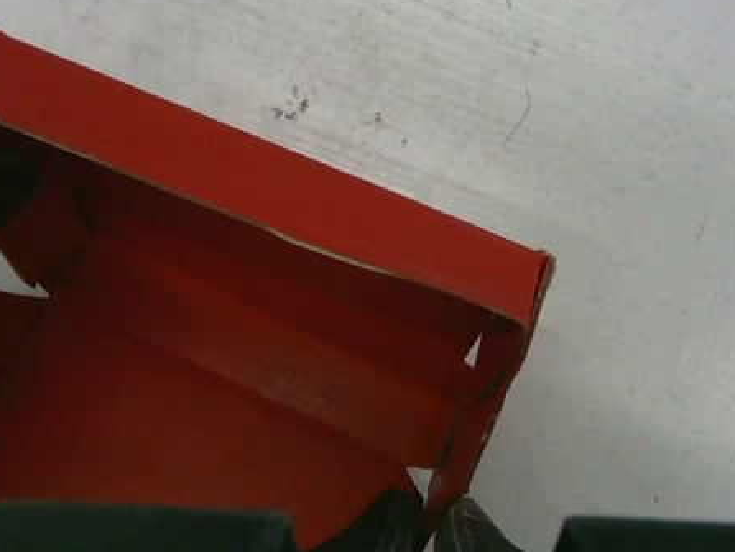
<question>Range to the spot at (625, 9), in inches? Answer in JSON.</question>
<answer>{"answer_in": 8}</answer>
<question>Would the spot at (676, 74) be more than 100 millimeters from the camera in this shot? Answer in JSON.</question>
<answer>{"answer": true}</answer>
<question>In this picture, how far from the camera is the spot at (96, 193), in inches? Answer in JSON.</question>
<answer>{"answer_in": 7}</answer>
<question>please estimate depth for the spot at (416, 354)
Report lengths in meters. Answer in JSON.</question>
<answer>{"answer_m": 0.18}</answer>
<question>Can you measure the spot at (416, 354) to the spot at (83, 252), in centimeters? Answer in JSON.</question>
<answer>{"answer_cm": 11}</answer>
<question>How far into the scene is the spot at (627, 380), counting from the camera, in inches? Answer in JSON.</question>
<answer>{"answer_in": 8}</answer>
